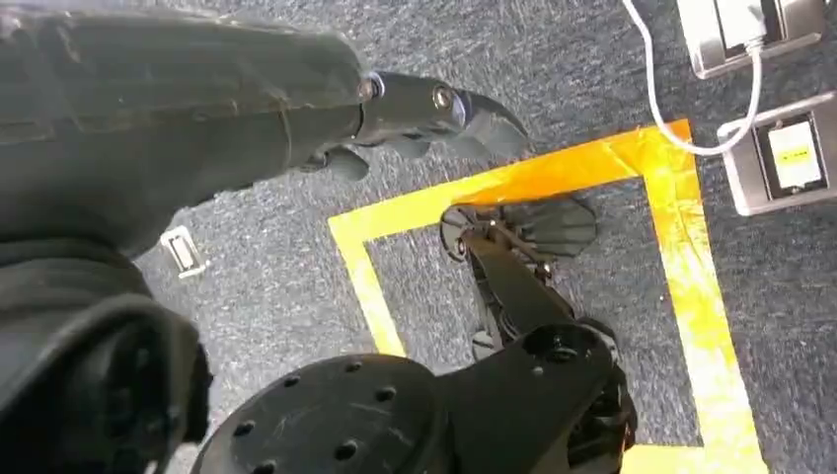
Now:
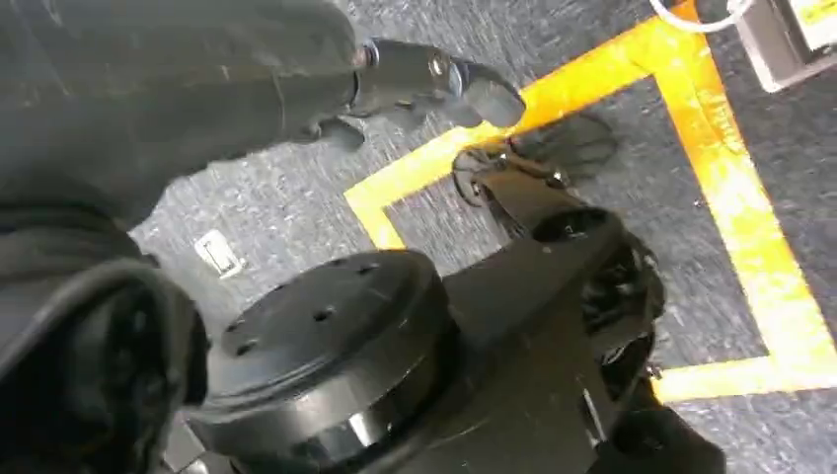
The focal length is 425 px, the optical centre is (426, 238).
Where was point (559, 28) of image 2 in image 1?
[565, 114]
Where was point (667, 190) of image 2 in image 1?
[638, 280]
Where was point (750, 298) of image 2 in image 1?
[694, 391]
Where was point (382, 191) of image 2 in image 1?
[367, 225]
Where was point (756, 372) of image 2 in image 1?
[690, 461]
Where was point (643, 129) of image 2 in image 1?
[625, 223]
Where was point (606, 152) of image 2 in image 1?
[588, 236]
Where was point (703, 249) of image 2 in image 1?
[661, 340]
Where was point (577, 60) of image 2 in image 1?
[577, 148]
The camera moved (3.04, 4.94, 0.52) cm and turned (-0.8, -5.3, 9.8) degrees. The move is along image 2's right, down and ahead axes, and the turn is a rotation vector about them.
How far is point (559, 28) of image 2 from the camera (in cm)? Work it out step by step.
In image 1: (565, 114)
Lens distortion: small
Corrected for the turn = (565, 114) rotated by (0.8, 5.3, -9.8) degrees = (586, 77)
Parallax in y = 77 - 28 = 49 px
Pixels from centre = 77 - 238 = -161 px
Depth = (focal length * move down - pixels from centre * move ahead) / parallax = (425 * 4.94 - (-161) * 0.52) / 49 = (2099.5 - (-83.72)) / 49 = 2183.22 / 49 = 44.6 cm
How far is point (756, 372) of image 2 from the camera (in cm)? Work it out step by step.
In image 1: (690, 461)
Lens distortion: small
Corrected for the turn = (690, 461) rotated by (0.8, 5.3, -9.8) degrees = (783, 414)
Parallax in y = 414 - 372 = 42 px
Pixels from centre = 414 - 238 = 176 px
Depth = (focal length * move down - pixels from centre * move ahead) / parallax = (425 * 4.94 - 176 * 0.52) / 42 = (2099.5 - 91.52) / 42 = 2007.98 / 42 = 47.8 cm
